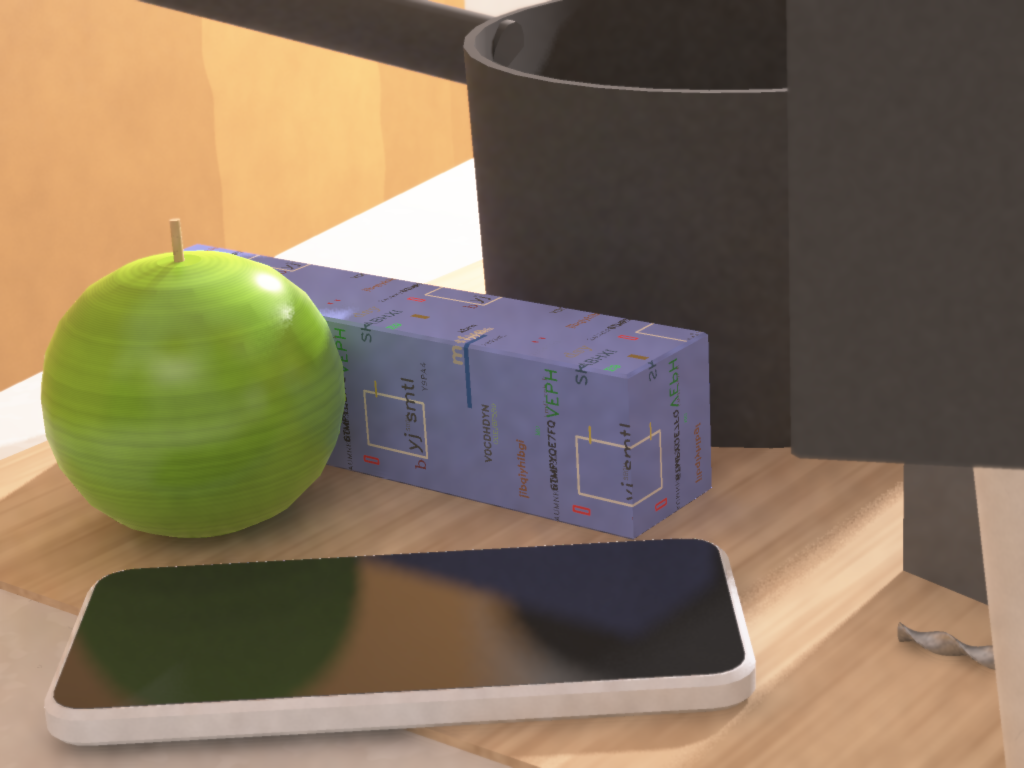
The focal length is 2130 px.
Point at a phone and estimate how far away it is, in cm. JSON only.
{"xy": [403, 642], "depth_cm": 44.4}
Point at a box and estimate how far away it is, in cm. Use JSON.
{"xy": [514, 399], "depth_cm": 51.4}
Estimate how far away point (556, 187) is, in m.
0.556
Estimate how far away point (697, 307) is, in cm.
54.6
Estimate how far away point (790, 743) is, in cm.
41.3
